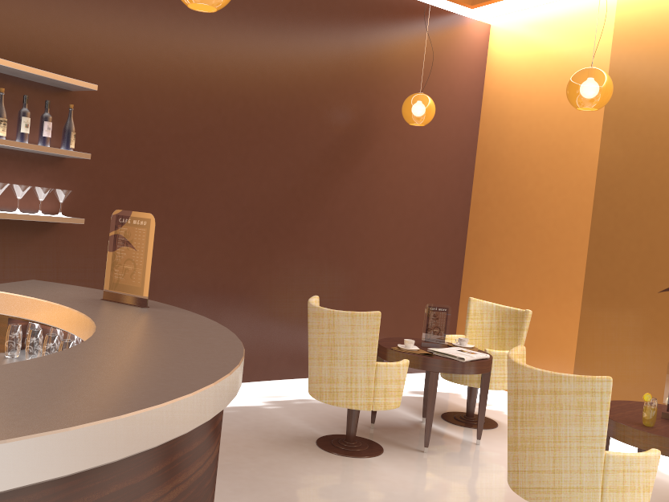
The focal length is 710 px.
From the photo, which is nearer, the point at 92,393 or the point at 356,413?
the point at 92,393

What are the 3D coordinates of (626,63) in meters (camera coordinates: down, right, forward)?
(-1.60, 2.49, 6.12)

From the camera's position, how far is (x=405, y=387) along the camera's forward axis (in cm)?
713

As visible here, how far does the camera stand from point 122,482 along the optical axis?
1.63 metres

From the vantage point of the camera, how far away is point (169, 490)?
1823 millimetres

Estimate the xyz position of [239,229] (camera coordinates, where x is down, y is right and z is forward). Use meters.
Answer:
(-0.18, -0.79, 5.94)

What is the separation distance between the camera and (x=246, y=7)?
575 centimetres

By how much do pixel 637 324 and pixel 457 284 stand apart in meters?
2.07

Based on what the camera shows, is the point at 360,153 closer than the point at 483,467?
No

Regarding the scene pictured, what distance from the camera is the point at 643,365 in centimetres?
582

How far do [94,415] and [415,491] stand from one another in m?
3.19

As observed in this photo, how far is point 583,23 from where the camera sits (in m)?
6.53

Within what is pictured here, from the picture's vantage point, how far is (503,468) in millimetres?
4957

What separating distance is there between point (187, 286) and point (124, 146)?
1229 mm

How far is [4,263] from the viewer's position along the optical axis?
4.39 meters

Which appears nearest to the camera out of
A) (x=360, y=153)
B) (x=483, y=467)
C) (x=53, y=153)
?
(x=53, y=153)

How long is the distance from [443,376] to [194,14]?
11.6 ft

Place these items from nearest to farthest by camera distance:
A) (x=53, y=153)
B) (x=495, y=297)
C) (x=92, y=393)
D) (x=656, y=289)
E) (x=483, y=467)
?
(x=92, y=393), (x=53, y=153), (x=483, y=467), (x=656, y=289), (x=495, y=297)

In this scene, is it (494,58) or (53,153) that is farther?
(494,58)

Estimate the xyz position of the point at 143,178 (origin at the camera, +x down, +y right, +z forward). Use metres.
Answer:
(-0.53, -1.41, 5.22)

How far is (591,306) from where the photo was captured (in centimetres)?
627

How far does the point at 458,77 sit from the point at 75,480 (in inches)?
257

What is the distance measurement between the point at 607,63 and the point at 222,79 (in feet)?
11.0
